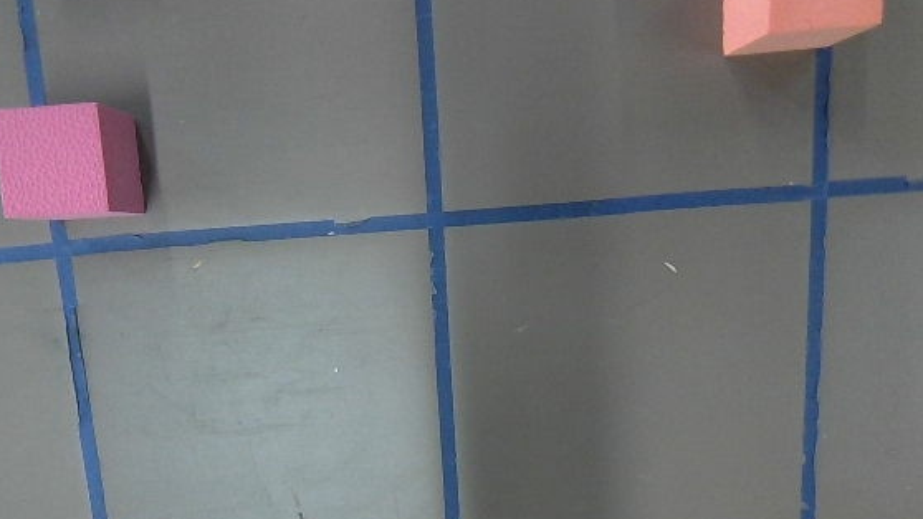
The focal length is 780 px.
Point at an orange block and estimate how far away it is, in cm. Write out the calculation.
Position in the image: (781, 4)
Edges: (723, 9), (882, 9)
Apparent size = 882 - 723 = 159 px
Physical size ~ 8.2 cm
Depth = focal length * physical size / apparent size = 780 * 8.2 / 159 = 40.2 cm
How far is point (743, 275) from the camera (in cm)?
48.3
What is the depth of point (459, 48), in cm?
45.9
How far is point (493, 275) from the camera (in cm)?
48.5
